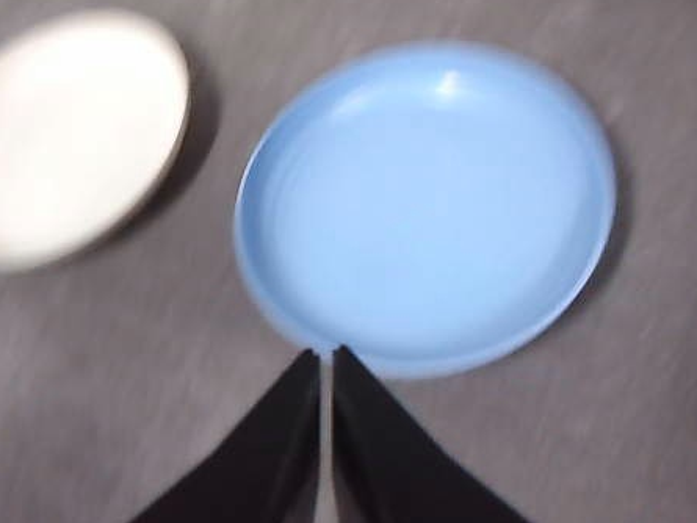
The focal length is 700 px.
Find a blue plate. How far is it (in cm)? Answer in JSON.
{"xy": [428, 205], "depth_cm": 39.3}
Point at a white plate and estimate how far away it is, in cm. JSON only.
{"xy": [52, 135], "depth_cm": 49.8}
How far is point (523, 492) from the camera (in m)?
0.317
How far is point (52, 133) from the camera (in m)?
0.498
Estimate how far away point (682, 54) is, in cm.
39.9
